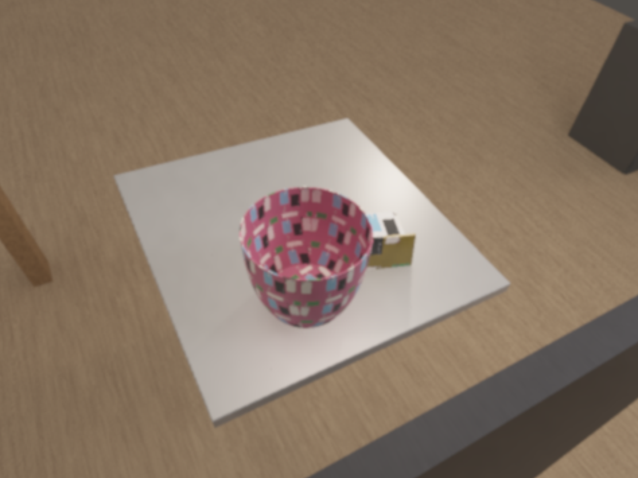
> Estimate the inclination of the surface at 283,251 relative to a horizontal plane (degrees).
72°
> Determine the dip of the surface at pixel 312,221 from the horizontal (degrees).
83°
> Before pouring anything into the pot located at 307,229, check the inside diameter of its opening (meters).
0.227 metres
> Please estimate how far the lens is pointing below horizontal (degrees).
45°
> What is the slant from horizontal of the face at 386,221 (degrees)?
0°
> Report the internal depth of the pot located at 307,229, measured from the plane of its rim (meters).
0.182 metres
